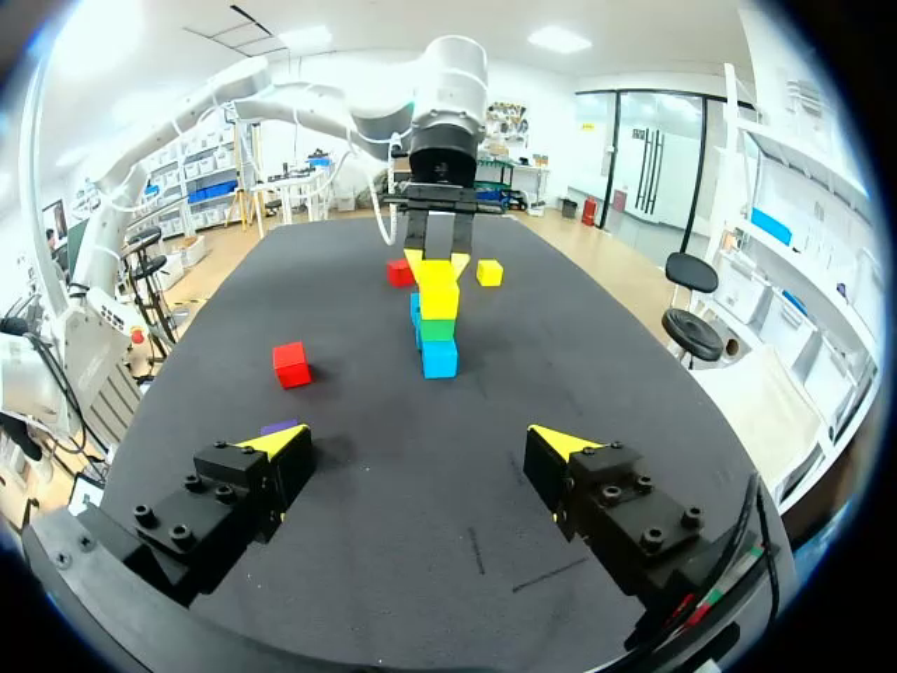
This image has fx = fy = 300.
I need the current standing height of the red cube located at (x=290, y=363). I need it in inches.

1.2 in.

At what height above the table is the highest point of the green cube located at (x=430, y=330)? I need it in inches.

2.2 in.

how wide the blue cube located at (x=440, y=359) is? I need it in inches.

1.3 in.

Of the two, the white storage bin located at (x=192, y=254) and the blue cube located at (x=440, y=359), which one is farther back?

The white storage bin.

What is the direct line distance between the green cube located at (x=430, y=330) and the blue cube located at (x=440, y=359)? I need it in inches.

1.2 in.

